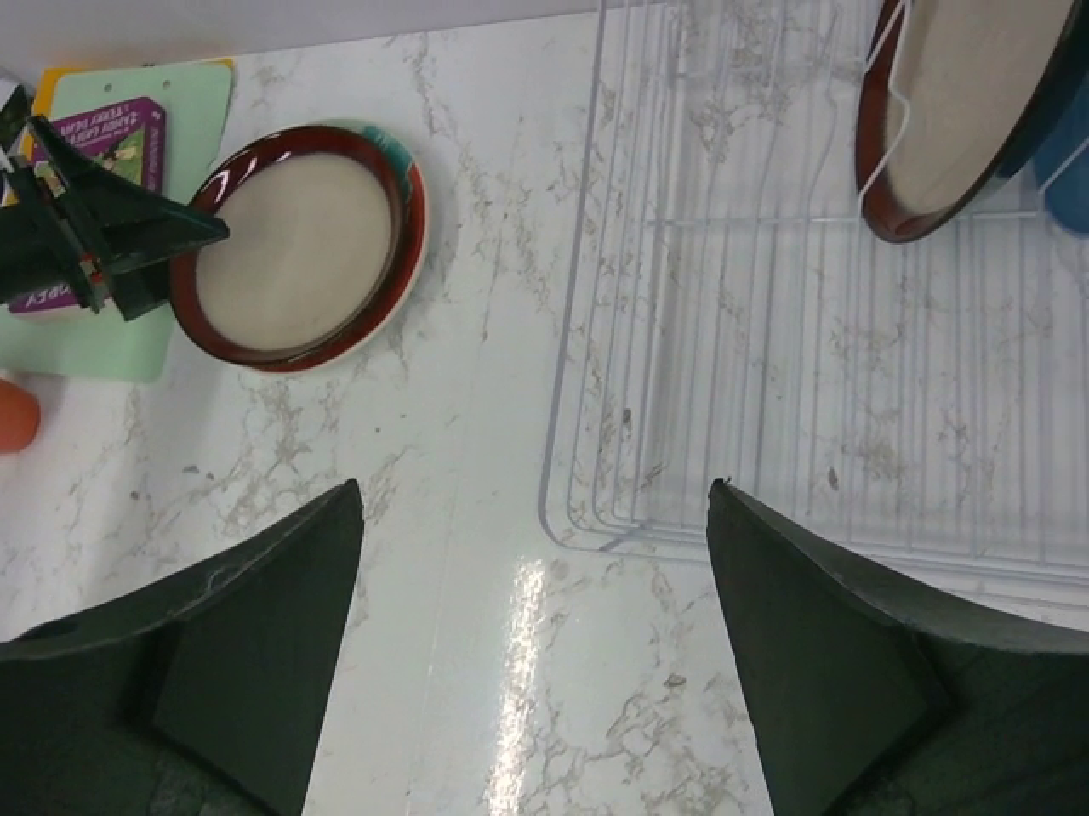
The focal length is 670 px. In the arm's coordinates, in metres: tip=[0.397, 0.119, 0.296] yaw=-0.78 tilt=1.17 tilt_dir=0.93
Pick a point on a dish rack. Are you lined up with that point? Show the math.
Dish rack: pixel (890, 391)
Where the gripper would land if it went straight down: (680, 562)
Gap right in the picture ≈ 0.129 m
Gap up in the picture ≈ 0.094 m
Picture right, in the arm's axes = (cos(yaw), sin(yaw)) = (cos(-0.78), sin(-0.78)) = (0.711, -0.703)
Picture up, in the arm's axes = (-sin(yaw), cos(yaw)) = (0.703, 0.711)
Move = gap right · picture right + gap up · picture up = 0.129 · (0.711, -0.703) + 0.094 · (0.703, 0.711) = (0.158, -0.024) m
Goal = tip + move = (0.397, 0.119) + (0.158, -0.024) = (0.555, 0.095) m
Distance to move = √(0.158² + (-0.024)²) = 0.160 m
Lined up (within 0.02 m)? 0.160 ≥ 0.02, so no
